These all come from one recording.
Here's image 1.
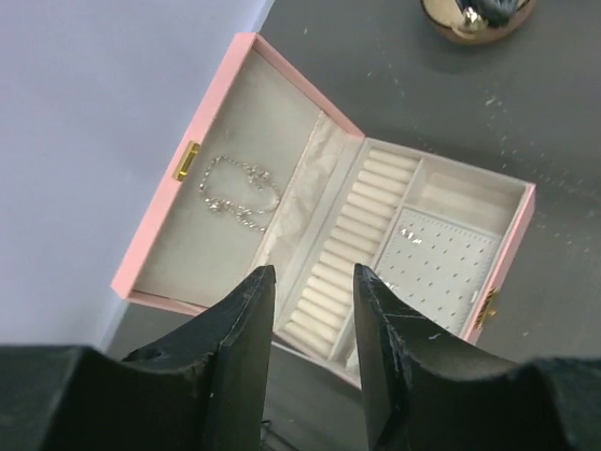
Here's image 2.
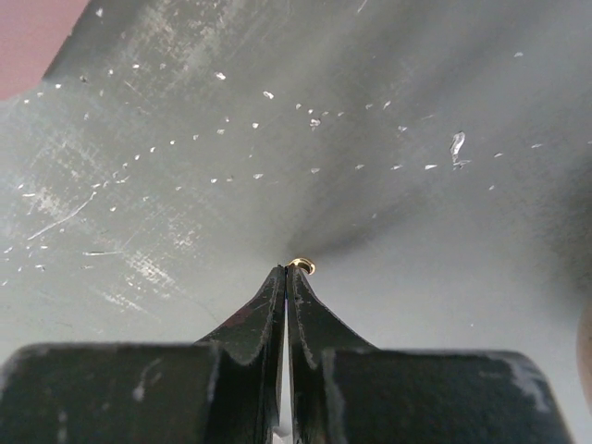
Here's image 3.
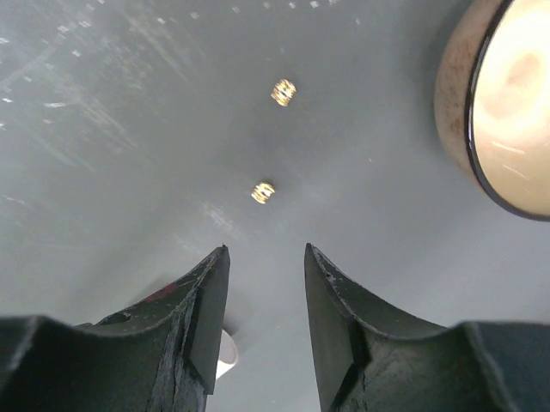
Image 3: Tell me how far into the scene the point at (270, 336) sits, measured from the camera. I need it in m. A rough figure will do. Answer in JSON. {"answer_m": 0.26}
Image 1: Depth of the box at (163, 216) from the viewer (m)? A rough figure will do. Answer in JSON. {"answer_m": 0.32}
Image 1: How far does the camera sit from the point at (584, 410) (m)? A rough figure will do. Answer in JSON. {"answer_m": 0.03}
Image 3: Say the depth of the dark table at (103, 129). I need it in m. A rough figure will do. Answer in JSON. {"answer_m": 0.18}
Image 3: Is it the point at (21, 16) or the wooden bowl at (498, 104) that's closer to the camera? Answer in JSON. {"answer": "point at (21, 16)"}
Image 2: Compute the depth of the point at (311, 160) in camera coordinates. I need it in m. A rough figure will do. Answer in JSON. {"answer_m": 0.13}
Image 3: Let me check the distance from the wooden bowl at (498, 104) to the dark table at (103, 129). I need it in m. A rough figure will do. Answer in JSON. {"answer_m": 0.23}
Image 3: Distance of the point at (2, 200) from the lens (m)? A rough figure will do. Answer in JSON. {"answer_m": 0.19}
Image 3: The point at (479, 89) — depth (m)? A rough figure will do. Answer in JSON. {"answer_m": 0.19}
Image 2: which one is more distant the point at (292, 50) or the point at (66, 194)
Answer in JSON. {"answer": "point at (66, 194)"}
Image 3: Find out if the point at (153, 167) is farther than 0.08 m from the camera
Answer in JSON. {"answer": true}
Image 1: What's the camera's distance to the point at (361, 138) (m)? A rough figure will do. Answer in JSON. {"answer_m": 0.45}
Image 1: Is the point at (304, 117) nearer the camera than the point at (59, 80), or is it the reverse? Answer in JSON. {"answer": "point at (304, 117)"}
